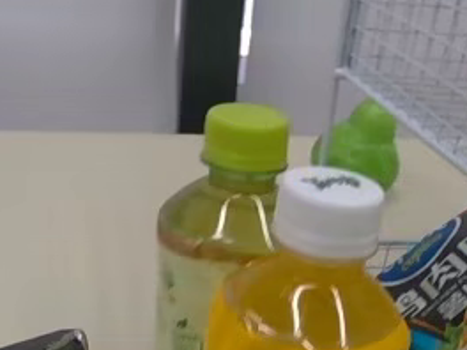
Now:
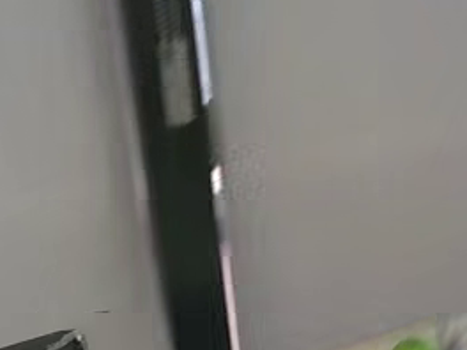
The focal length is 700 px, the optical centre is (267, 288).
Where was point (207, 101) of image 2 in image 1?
out of view
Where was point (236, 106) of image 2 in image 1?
out of view
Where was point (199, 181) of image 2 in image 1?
out of view
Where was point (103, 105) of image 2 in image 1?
out of view
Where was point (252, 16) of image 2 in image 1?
out of view
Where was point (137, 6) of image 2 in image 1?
out of view
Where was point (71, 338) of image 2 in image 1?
on the gripper
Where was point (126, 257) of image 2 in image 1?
out of view
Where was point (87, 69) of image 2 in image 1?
out of view
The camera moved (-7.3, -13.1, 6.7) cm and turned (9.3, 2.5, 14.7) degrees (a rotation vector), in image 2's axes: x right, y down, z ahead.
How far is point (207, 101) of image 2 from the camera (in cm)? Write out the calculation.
Same point in image 1: out of view, so can't triangulate
Depth by eye ≈ 62.6 cm
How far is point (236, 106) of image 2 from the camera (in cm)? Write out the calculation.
Same point in image 1: out of view, so can't triangulate
Depth by eye ≈ 66.0 cm
